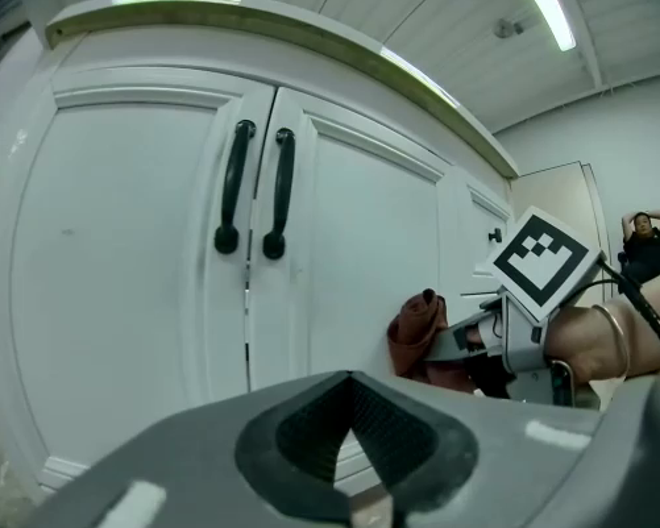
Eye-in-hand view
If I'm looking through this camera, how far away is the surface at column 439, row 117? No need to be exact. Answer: 29 cm.
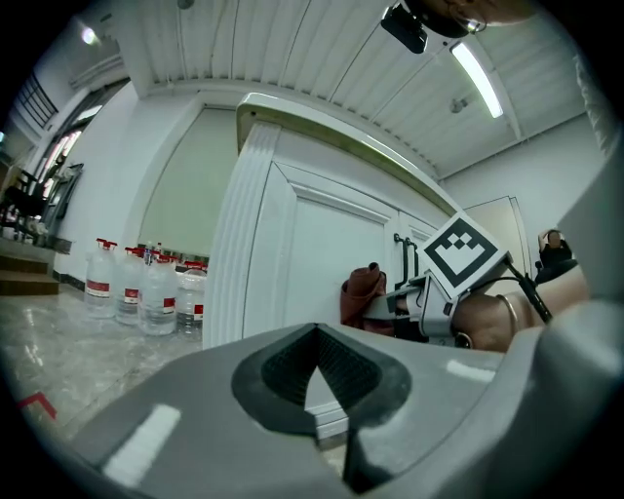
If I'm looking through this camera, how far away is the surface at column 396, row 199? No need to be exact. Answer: 31 cm.
